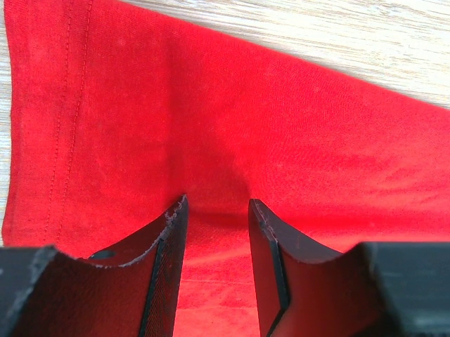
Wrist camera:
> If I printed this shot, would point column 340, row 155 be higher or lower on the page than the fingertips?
Higher
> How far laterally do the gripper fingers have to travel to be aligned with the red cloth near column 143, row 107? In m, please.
Left 0.035 m
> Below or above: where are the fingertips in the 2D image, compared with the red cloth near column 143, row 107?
Below
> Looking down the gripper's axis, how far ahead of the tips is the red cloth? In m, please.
0.023 m
